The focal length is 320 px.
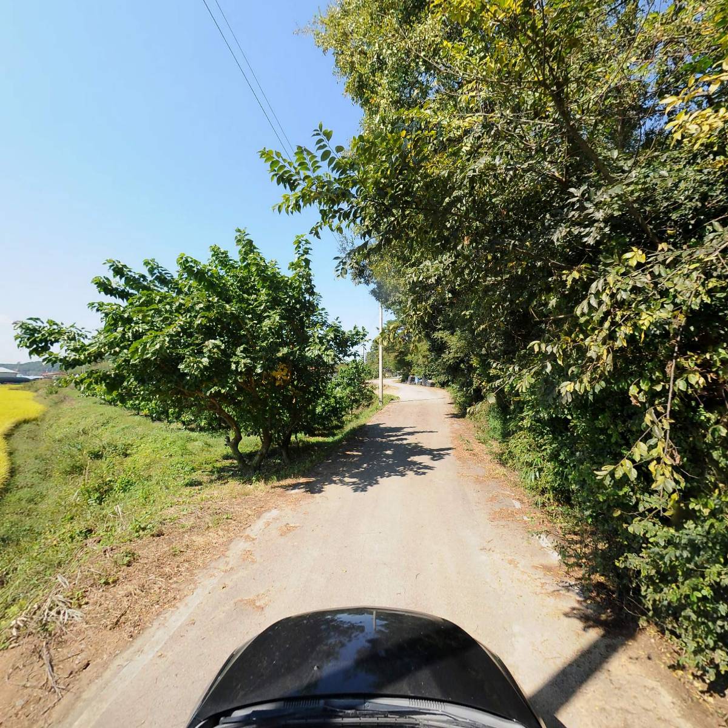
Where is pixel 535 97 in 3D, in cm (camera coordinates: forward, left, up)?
(325, -172, 267)

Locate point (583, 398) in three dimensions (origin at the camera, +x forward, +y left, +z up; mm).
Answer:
(3268, -2217, -347)

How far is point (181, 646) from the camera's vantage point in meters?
2.84

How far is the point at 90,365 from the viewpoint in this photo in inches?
271

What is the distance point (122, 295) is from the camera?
741 centimetres

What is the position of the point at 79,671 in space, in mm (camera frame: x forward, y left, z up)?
(2617, 2302, -2493)

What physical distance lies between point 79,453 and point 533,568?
15.4 meters

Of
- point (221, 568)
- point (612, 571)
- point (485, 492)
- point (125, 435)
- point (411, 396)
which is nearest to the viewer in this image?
point (612, 571)

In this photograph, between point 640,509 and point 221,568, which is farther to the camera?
point 221,568

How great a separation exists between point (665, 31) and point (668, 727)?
5.51m

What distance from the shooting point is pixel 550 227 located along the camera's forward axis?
3297 mm

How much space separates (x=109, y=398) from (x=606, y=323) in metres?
9.23

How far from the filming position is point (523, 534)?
476 cm

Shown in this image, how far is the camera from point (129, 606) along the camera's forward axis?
132 inches

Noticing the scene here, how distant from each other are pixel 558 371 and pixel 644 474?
1136 millimetres

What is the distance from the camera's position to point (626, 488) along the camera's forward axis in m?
2.73

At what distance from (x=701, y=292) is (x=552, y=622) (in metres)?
3.10

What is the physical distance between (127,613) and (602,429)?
5.13 m

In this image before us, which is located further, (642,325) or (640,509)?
(640,509)

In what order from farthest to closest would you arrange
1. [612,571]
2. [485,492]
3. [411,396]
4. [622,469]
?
[411,396] > [485,492] > [612,571] > [622,469]

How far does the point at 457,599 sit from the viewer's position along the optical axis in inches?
135

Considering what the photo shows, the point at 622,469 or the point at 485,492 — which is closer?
the point at 622,469

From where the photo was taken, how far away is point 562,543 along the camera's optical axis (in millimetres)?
4270
